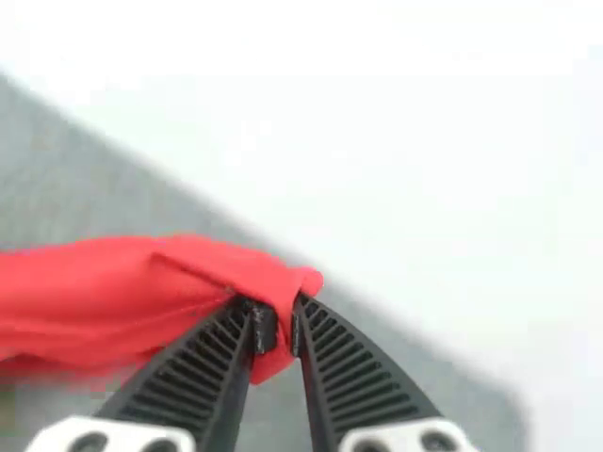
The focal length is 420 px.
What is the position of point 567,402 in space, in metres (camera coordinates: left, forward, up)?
(-0.324, 0.536, -0.222)

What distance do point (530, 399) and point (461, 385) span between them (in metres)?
0.090

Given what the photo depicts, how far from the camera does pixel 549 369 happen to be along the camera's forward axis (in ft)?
1.727

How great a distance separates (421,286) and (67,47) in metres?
0.487

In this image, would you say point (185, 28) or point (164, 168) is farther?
point (164, 168)

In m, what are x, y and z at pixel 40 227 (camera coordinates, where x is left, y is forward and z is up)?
(0.258, 0.407, -0.001)

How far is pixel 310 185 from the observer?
1.574ft

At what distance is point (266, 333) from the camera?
0.122 m

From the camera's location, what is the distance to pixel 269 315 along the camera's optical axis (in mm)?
123

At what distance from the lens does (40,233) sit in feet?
1.325

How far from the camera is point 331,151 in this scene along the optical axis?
0.445 m

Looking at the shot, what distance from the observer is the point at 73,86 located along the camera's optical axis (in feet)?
1.587

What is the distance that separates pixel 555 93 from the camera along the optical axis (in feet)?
1.174

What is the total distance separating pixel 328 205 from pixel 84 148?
28.4 cm

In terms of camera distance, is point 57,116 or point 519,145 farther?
point 57,116

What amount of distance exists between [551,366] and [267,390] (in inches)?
13.86

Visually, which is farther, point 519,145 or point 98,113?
point 98,113
